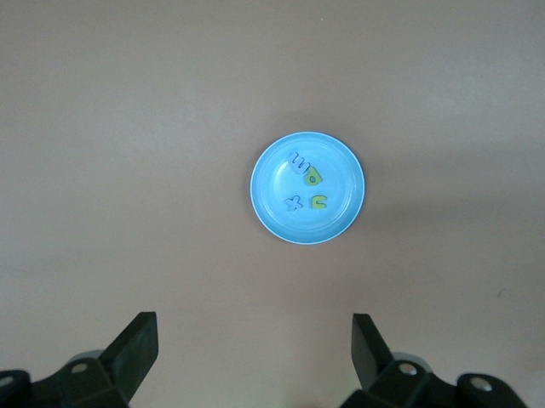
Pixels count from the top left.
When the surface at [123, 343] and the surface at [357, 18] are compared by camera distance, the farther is the surface at [357, 18].
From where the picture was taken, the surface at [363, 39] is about 552 mm away.
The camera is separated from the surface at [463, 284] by 626 mm.
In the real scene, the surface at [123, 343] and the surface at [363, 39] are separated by 583 mm, point to point.
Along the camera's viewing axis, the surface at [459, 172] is 588 mm out.
